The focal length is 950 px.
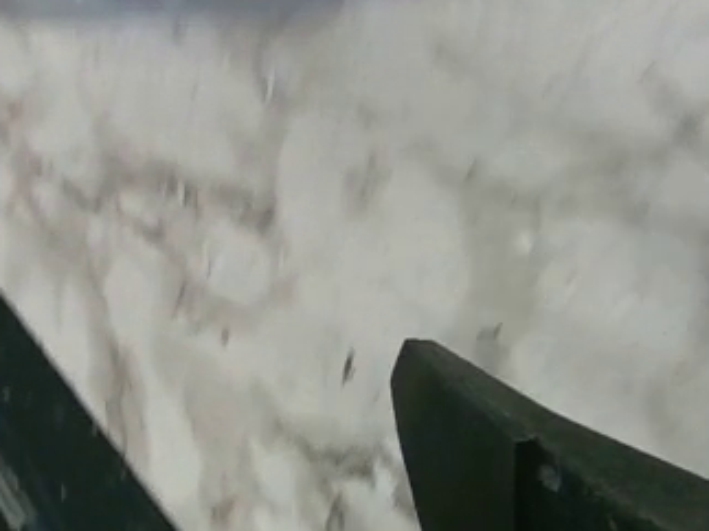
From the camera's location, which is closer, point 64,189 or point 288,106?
point 288,106

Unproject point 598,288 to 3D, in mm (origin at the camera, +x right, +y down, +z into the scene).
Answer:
(53, 5, 229)

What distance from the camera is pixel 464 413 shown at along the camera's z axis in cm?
12.2

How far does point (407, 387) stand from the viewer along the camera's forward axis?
149 millimetres

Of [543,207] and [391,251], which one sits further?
[391,251]

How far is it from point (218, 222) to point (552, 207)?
0.119 m

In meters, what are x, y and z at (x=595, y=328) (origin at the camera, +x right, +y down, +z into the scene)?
(0.053, 0.014, 0.228)

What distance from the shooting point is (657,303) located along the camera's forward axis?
220 millimetres

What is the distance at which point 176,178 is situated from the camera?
1.082 ft

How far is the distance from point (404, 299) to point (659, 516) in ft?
0.584

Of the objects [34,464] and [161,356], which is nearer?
[161,356]

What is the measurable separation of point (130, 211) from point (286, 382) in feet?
0.327

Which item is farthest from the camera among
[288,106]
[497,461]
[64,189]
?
[64,189]

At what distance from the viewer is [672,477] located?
99 millimetres

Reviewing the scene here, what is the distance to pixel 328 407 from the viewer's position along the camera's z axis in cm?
28.1

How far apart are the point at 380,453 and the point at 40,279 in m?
0.191

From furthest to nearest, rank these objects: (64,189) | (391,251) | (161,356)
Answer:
1. (64,189)
2. (161,356)
3. (391,251)

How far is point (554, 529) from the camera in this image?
97 mm

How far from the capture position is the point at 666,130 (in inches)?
8.61

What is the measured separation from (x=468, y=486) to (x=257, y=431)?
0.614ft

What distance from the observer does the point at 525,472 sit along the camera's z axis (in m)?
0.103

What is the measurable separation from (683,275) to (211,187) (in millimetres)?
155

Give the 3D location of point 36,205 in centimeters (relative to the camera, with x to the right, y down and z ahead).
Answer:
(-13.7, -2.6, 39.3)
